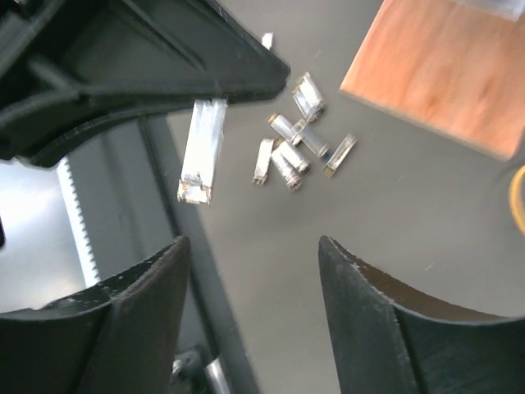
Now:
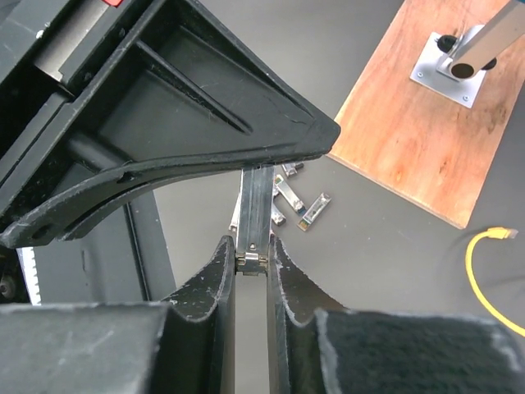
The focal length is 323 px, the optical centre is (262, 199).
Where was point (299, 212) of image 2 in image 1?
[322, 158]
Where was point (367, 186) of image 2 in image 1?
[396, 124]
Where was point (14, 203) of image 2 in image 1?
out of view
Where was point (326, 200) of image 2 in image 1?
[351, 143]
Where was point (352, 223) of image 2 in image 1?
[381, 165]
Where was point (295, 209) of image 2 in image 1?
[318, 156]
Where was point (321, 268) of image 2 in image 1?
[350, 213]
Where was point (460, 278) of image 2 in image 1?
[506, 214]
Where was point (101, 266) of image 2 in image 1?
[137, 226]
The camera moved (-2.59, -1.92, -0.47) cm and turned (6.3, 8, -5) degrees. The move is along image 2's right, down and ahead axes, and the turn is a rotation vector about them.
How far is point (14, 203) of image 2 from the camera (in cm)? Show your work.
In image 1: out of view, so can't triangulate
Depth by eye ≈ 9.5 cm
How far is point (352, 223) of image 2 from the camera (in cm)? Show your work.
In image 1: (381, 165)
Lens distortion: small
With the camera's turn undone = (381, 165) rotated by (-6.3, -8, 5) degrees = (333, 209)
Shift in x = 333 − 352 = -19 px
Pixels from centre = 333 − 262 = 71 px
Depth = (focal length × move right − pixels from centre × move ahead) ÷ shift = (323 × (-2.59) − 71 × (-0.47)) ÷ (-19) = (-836.57 − (-33.37)) ÷ (-19) = -803.2 ÷ (-19) = 42.3 cm
